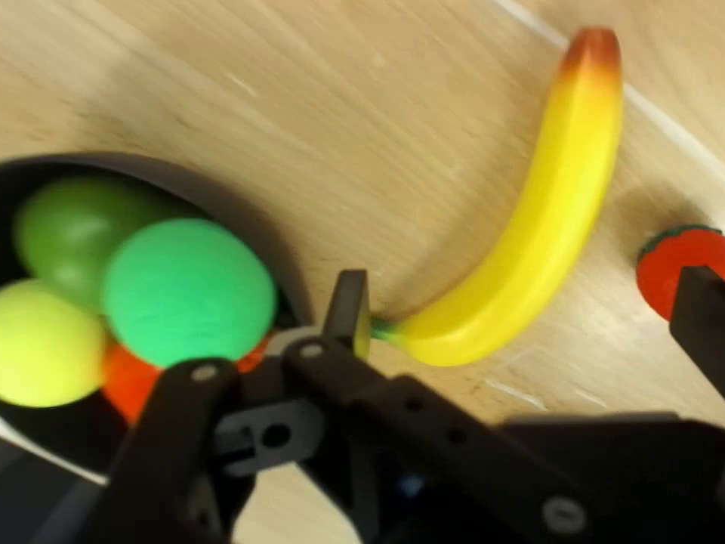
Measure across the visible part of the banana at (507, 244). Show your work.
Real span ≈ 15.5 cm
Edges: (425, 362), (622, 83)
Span in the image = √((622 − 425)² + (362 − 83)²) = 342 px
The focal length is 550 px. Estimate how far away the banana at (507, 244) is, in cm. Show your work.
Depth = focal length × real span / span in the image = 550 × 15.5 / 342 = 24.9 cm
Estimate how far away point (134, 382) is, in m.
0.24
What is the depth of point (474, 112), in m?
0.25
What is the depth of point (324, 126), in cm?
25.4
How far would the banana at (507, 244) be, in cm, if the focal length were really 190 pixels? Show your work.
Depth = focal length × real span / span in the image = 190 × 15.5 / 342 = 8.6 cm
